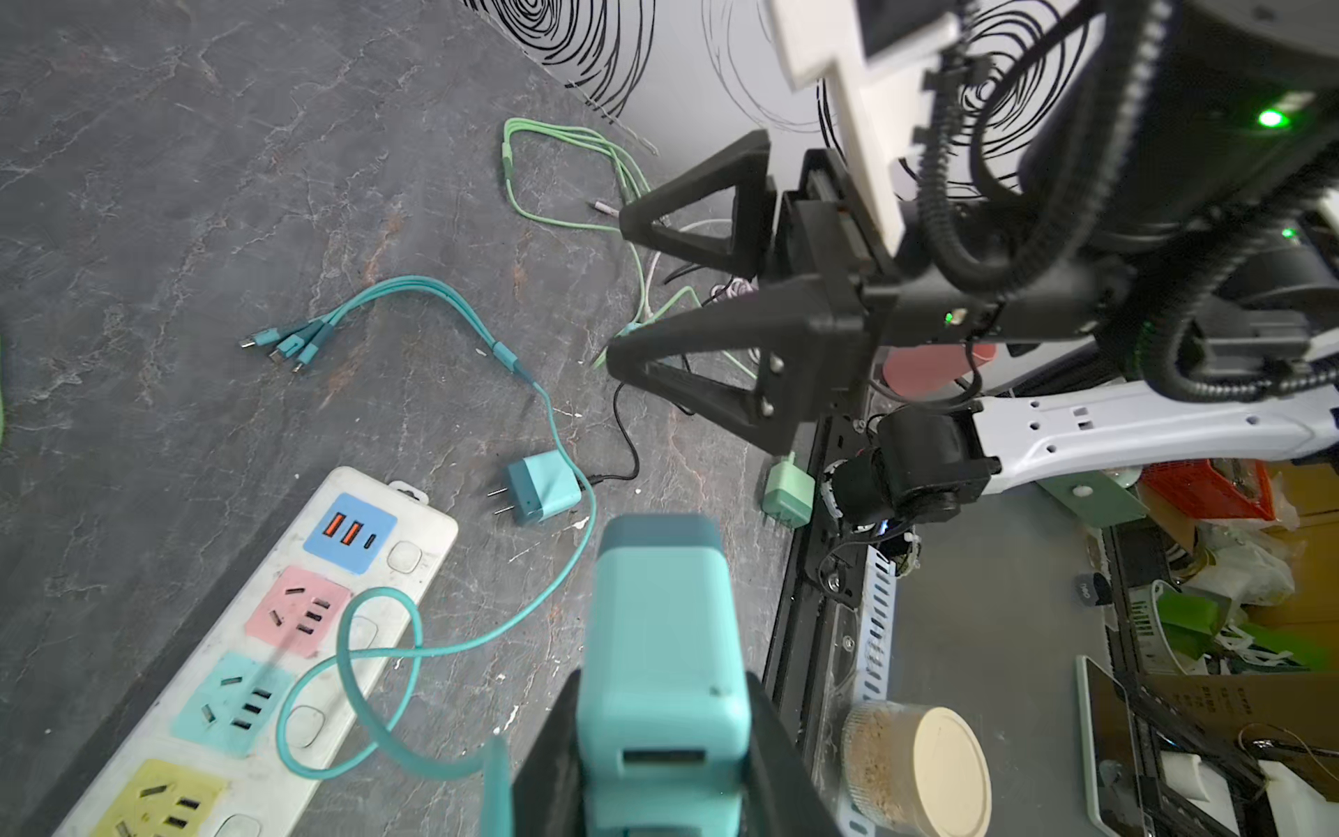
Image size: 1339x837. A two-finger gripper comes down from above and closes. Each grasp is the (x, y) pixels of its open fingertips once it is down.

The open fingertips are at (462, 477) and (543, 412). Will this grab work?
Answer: No

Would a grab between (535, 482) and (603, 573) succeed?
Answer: No

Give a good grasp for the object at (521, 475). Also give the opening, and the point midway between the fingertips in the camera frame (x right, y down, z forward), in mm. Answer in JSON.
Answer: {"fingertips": [[520, 449], [574, 525]], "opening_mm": 67, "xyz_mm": [-88, 44, 350]}

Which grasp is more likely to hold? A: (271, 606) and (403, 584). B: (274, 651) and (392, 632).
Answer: B

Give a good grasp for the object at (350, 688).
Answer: [[275, 669], [391, 651]]

